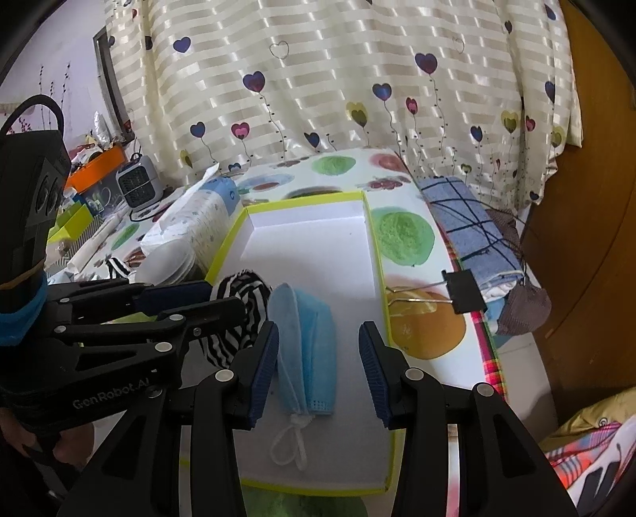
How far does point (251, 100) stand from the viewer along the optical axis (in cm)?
53.3

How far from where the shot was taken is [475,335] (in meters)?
0.157

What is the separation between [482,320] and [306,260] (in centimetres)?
17.8

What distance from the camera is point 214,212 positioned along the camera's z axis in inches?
10.65

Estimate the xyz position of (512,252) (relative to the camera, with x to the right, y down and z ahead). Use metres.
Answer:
(0.456, -0.033, 0.435)

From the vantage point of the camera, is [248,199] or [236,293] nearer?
[236,293]

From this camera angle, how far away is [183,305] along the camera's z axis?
149 millimetres

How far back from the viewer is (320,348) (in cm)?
15.3

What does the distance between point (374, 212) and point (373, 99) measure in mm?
393

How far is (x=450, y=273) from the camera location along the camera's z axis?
0.207m

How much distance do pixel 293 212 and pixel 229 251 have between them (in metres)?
0.094

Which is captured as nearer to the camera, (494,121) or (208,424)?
(208,424)

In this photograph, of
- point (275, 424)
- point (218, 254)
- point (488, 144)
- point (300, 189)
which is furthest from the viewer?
point (488, 144)

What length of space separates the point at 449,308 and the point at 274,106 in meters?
0.631

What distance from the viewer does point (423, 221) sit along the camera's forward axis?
10.55 inches

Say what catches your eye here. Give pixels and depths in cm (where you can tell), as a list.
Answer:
- black binder clip (462, 290): 18.9 cm
- small heater (138, 183): 47.1 cm
- rolled black-and-white striped cloth (242, 294)
- folded blue face mask (306, 338): 15.3 cm

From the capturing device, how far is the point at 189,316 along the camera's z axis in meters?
0.114

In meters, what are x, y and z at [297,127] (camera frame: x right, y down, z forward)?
(-0.050, -0.371, 0.577)
